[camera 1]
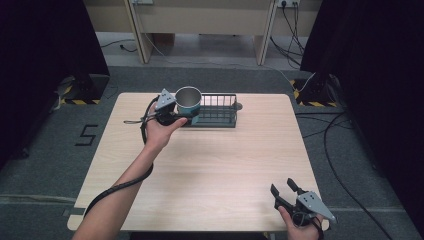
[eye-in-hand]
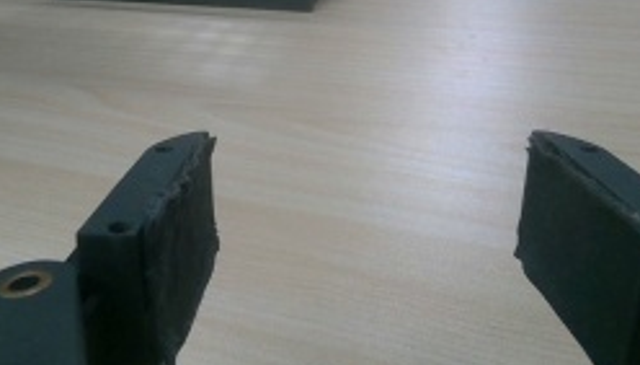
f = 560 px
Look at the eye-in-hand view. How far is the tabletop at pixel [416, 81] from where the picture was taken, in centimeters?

30.3 cm

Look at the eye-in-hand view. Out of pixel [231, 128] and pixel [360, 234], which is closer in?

pixel [360, 234]

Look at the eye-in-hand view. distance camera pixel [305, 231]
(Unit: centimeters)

21.4 cm

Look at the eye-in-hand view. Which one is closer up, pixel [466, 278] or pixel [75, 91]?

pixel [466, 278]

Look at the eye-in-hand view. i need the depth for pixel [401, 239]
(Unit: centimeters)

20.8 cm

